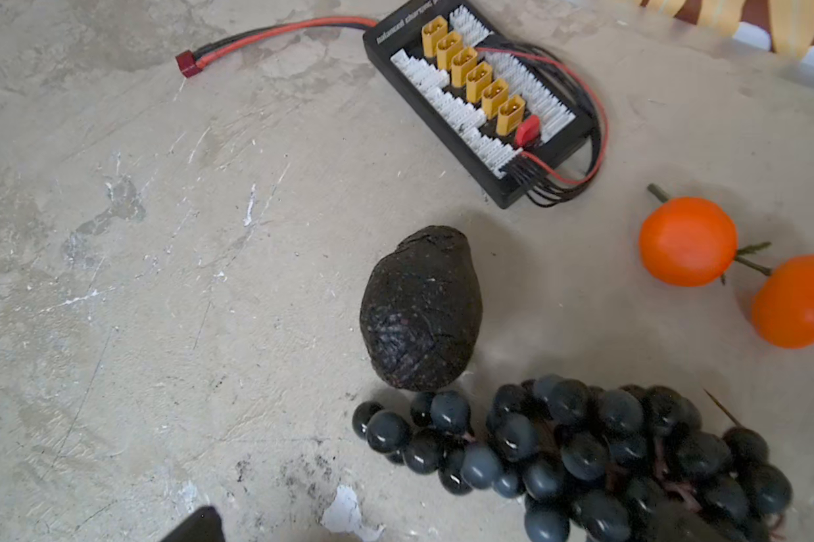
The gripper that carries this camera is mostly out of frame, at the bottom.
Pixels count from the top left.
Question: State the lateral offset of the black charging board located at (478, 92) with respect to the gripper tips.
A) 2.4 cm right
B) 2.4 cm left
Answer: A

Question: From the hand camera, give the black charging board located at (478, 92)'s vertical offset from the gripper centerline.
A) 6.4 cm up
B) 6.4 cm down
Answer: A

Question: From fingertips to the brown avocado located at (419, 307), what's the distance?
A) 22.1 cm
B) 15.2 cm
C) 10.4 cm
D) 7.1 cm
Answer: C

Question: Along the approach axis only, how far from the fingertips to the black charging board located at (478, 92)?
A) 21.8 cm
B) 37.5 cm
Answer: A

